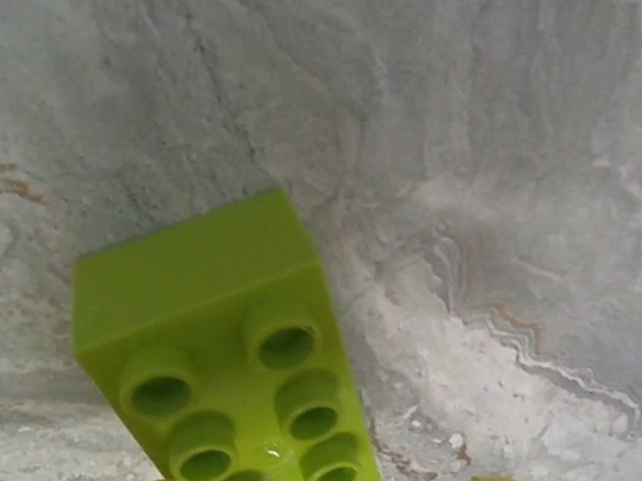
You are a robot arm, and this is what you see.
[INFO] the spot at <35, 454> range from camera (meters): 0.101
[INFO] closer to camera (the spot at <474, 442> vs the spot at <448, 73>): spot at <448, 73>
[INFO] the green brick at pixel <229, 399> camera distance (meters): 0.080
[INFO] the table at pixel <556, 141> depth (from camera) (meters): 0.098
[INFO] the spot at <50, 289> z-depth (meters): 0.084
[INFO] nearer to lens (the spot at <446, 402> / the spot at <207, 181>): spot at <207, 181>
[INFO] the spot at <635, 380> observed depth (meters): 0.149
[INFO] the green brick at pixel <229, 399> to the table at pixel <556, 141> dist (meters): 0.066
